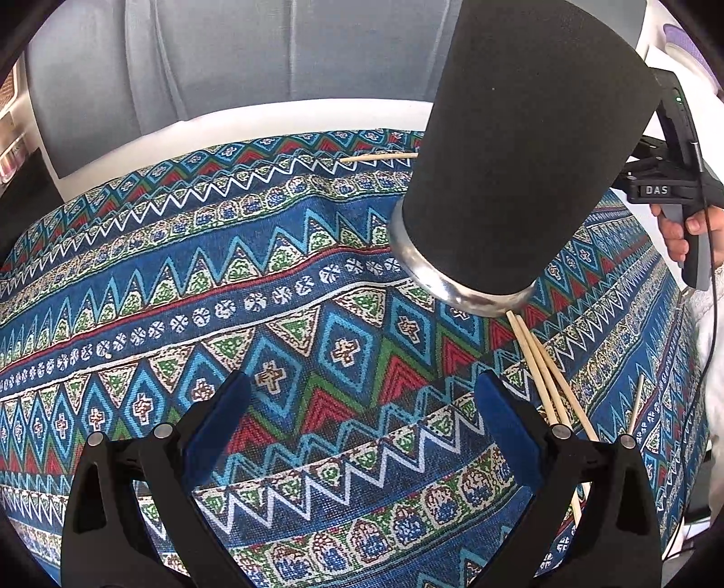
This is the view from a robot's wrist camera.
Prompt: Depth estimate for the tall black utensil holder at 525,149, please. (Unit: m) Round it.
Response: 0.08 m.

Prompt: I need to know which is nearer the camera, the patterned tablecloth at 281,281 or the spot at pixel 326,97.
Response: The nearer one is the patterned tablecloth at 281,281.

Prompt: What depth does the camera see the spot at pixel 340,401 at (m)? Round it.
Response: Around 0.12 m.

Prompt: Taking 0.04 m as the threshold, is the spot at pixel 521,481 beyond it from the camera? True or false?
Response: true

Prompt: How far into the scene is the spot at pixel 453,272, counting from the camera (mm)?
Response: Its depth is about 150 mm.

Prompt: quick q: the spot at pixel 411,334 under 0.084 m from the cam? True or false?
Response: false

